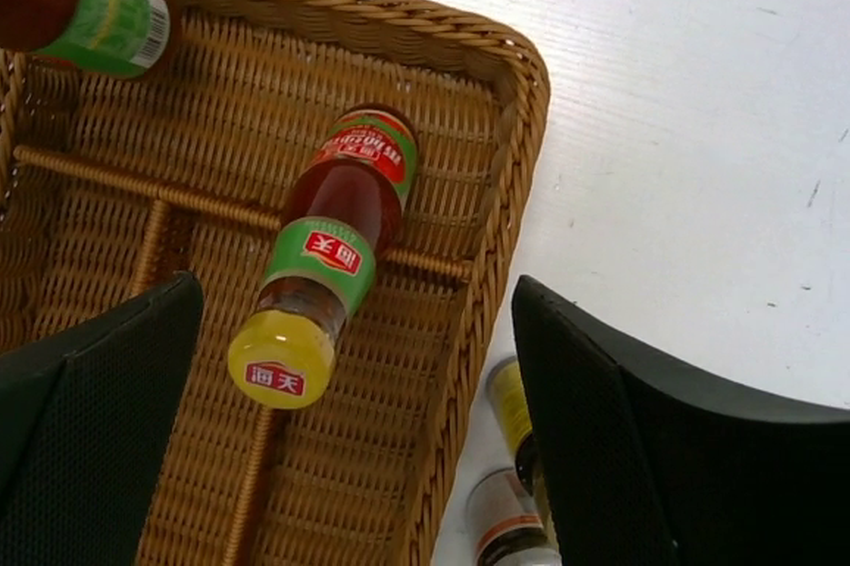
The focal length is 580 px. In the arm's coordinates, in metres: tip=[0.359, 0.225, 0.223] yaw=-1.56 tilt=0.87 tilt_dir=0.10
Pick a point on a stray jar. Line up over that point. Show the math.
Stray jar: at (341, 221)
Spot straight below the gripper: (389, 254)
Error right in the picture ≈ -0.016 m
Error up in the picture ≈ 0.015 m
Picture right, in the arm's axes = (cos(yaw), sin(yaw)) = (cos(-1.56), sin(-1.56)) = (0.011, -1.000)
Picture up, in the arm's axes = (-sin(yaw), cos(yaw)) = (1.000, 0.011)
Move = error right × picture right + error up × picture up = -0.016 × (0.011, -1.000) + 0.015 × (1.000, 0.011) = (0.015, 0.016) m
New position = tip + move = (0.359, 0.225) + (0.015, 0.016) = (0.374, 0.241) m
Length of the move = √(0.015² + 0.016²) = 0.022 m
Lined up already (within 0.02 m)? 0.022 ≥ 0.02, so no
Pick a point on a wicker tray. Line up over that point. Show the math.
Wicker tray: at (112, 184)
Spot straight below the gripper: (389, 254)
Error right in the picture ≈ -0.154 m
Error up in the picture ≈ 0.031 m
Picture right, in the arm's axes = (cos(yaw), sin(yaw)) = (cos(-1.56), sin(-1.56)) = (0.011, -1.000)
Picture up, in the arm's axes = (-sin(yaw), cos(yaw)) = (1.000, 0.011)
Move = error right × picture right + error up × picture up = -0.154 × (0.011, -1.000) + 0.031 × (1.000, 0.011) = (0.029, 0.154) m
New position = tip + move = (0.359, 0.225) + (0.029, 0.154) = (0.388, 0.379) m
Length of the move = √(0.029² + 0.154²) = 0.157 m
Lined up already (within 0.02 m)? 0.157 ≥ 0.02, so no
